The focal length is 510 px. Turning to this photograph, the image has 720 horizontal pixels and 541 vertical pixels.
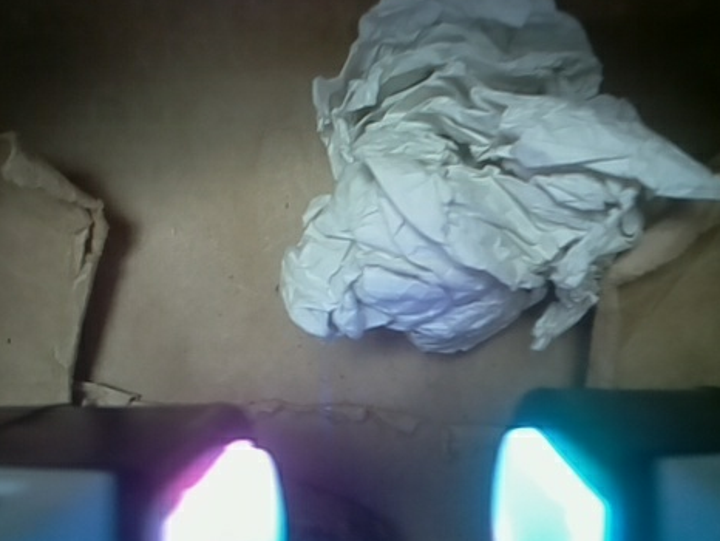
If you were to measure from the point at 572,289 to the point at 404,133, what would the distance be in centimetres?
3.5

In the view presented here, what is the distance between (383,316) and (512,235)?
2.3 centimetres

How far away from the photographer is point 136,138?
10.8 centimetres

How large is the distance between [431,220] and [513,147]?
0.055 feet

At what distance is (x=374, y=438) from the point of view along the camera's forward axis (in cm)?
10.4

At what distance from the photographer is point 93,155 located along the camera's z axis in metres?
0.108

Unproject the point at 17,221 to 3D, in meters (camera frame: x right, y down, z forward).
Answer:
(-0.074, -0.010, 0.106)

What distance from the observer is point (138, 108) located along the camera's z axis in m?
0.107

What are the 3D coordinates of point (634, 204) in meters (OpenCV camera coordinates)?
(0.038, -0.009, 0.070)

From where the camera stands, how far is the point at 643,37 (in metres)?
0.093

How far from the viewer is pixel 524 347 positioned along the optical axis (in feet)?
0.337

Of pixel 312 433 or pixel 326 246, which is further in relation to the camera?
pixel 312 433

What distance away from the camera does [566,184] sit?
2.73 inches

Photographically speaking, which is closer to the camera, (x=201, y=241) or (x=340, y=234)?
(x=340, y=234)

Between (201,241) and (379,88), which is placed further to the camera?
(201,241)

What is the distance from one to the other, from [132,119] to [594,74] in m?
0.091

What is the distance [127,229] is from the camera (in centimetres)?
10.8

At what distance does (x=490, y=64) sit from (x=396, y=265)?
35 mm

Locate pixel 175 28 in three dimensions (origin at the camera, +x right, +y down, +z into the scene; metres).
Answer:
(-0.038, -0.049, 0.101)

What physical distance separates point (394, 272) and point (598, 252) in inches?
1.17

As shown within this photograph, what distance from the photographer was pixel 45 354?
105 millimetres
